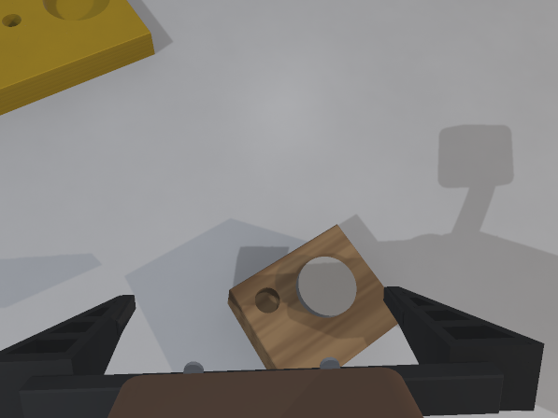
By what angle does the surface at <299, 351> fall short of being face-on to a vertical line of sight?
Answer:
Around 0 degrees.
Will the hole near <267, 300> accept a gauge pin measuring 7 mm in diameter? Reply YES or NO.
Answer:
YES.
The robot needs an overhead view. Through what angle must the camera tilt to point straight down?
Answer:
Around 25 degrees.
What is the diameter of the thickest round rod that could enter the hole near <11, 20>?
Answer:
Around 13 mm.
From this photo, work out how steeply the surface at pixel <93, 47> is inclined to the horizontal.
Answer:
Around 1 degree.
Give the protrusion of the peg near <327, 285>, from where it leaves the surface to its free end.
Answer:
Around 7 mm.
